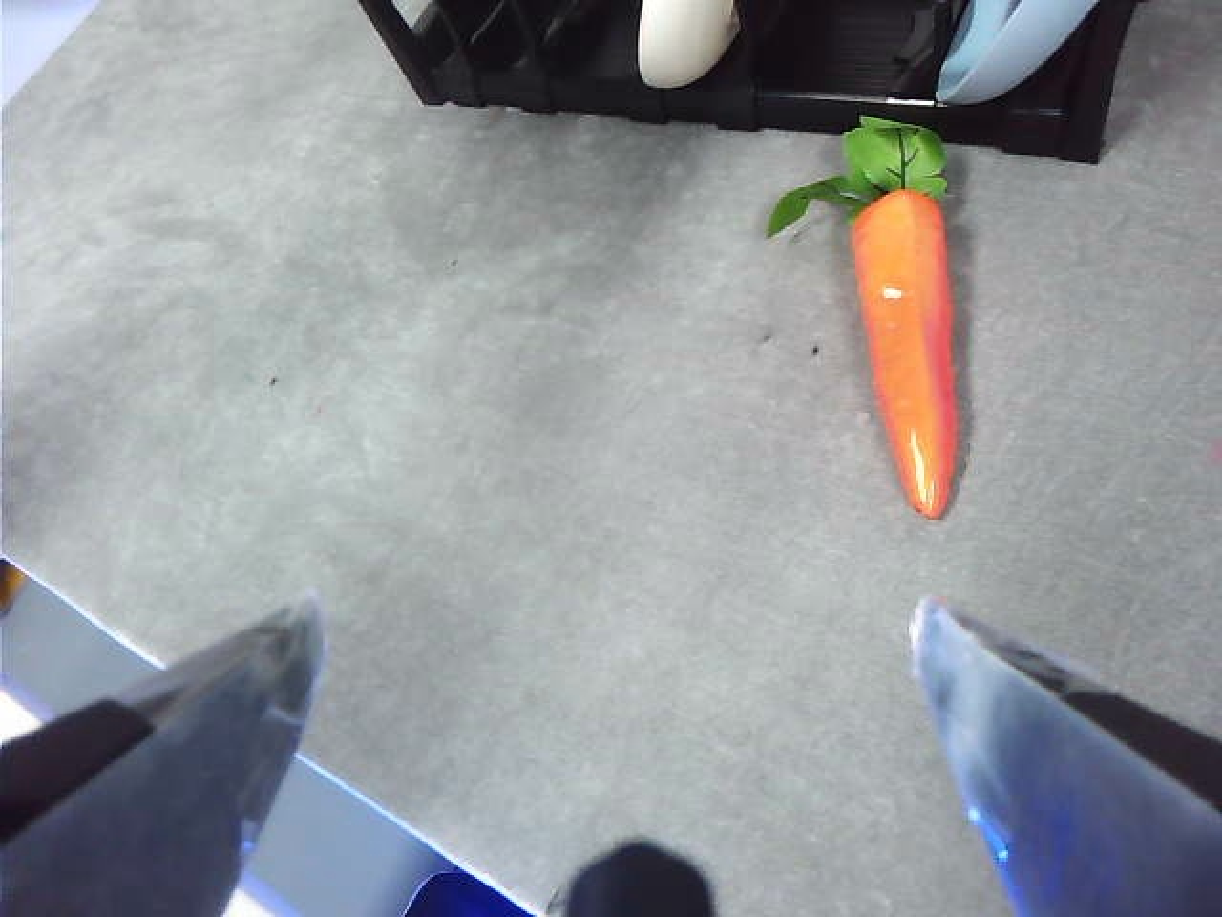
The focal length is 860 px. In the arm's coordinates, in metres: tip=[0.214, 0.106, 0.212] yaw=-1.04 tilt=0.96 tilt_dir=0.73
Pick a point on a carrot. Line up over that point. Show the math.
Carrot: at (892, 186)
Spot straight below the gripper: (777, 833)
Gap right in the image ≈ 0.078 m
Gap up in the image ≈ 0.255 m
Image right, in the arm's axes = (cos(yaw), sin(yaw)) = (cos(-1.04), sin(-1.04)) = (0.506, -0.862)
Image up, in the arm's axes = (-sin(yaw), cos(yaw)) = (0.862, 0.506)
Move = gap right × image right + gap up × image up = 0.078 × (0.506, -0.862) + 0.255 × (0.862, 0.506) = (0.259, 0.062) m
Goal = tip + move = (0.214, 0.106) + (0.259, 0.062) = (0.473, 0.168) m
Distance to move = √(0.259² + 0.062²) = 0.266 m
Lined up to begin with (within 0.02 m)? 0.266 ≥ 0.02, so no
